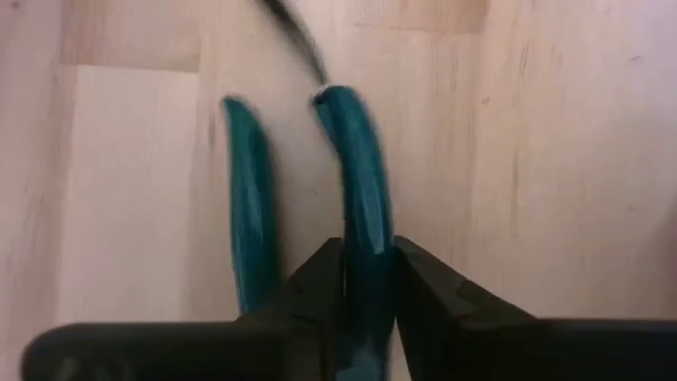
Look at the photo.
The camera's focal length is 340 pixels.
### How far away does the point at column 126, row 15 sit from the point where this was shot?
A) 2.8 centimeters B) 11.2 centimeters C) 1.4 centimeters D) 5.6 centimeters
B) 11.2 centimeters

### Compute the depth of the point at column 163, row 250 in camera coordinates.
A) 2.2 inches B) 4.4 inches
B) 4.4 inches

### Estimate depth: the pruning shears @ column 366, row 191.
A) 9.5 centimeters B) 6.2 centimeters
A) 9.5 centimeters

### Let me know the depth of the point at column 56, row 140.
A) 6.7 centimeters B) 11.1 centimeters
B) 11.1 centimeters

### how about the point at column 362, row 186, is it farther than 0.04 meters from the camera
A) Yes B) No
A) Yes

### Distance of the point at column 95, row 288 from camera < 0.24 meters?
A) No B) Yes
B) Yes

